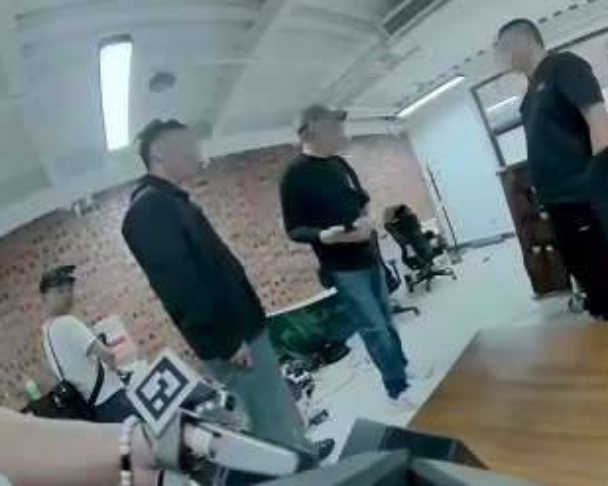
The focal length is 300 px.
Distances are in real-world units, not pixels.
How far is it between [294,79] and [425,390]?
126.43 inches

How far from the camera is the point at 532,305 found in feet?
5.359

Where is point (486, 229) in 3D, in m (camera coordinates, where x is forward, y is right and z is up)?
(3.986, 2.726, 0.318)

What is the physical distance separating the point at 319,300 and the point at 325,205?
1.868 m

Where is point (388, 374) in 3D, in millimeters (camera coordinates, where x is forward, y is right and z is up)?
(1406, 418, -688)

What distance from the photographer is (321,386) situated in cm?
218.0

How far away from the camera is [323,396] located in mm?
2008

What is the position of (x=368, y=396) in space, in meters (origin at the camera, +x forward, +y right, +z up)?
(1.685, 0.371, -0.966)

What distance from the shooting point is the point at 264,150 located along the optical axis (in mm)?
3776

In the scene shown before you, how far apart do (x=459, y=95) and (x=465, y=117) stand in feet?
1.118

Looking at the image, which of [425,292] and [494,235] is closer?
[425,292]

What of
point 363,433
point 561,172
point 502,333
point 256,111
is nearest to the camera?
point 363,433

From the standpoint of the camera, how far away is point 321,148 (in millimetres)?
1529

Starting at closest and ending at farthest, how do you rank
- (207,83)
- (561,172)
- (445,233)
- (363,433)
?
(363,433), (561,172), (207,83), (445,233)

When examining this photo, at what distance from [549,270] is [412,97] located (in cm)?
388.3

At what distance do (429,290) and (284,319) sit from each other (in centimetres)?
167.5

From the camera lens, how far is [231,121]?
352.1cm

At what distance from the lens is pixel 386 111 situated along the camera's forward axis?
174.49 inches

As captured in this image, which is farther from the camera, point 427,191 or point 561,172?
point 427,191

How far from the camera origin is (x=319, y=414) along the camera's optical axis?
175.1 cm

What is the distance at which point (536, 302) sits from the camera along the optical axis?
65.07 inches

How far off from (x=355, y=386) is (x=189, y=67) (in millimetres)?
2914

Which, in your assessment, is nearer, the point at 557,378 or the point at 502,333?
the point at 557,378
